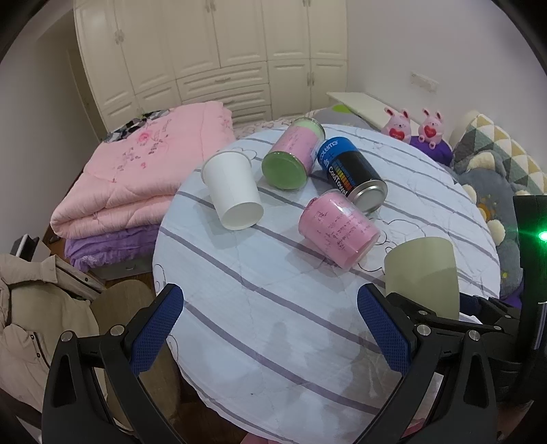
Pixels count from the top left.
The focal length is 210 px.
What gripper opening do I need for the white paper cup at pixel (226, 173), in millimetres? Tell me briefly. Answer: Somewhere near 57 millimetres.
Distance of the pink blanket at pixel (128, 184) from the lens, in millimetres? Tell me briefly. Answer: Roughly 645 millimetres from the viewpoint.
How far is the pink blanket at pixel (128, 184) from the white paper cup at pixel (226, 173), in millimetres? Tell me briefly. Answer: 622 millimetres
